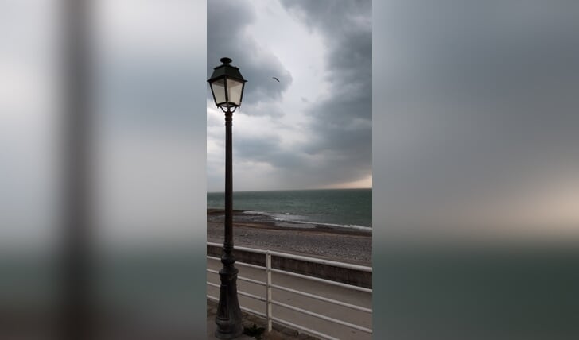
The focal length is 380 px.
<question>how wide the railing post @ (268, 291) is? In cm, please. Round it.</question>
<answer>6</answer>
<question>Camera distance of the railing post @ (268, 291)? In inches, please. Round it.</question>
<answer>172</answer>
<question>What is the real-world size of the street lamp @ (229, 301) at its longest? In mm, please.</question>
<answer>3288</answer>
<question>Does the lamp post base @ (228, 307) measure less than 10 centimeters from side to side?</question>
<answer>No.</answer>
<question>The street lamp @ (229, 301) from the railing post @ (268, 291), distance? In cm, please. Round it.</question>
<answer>46</answer>
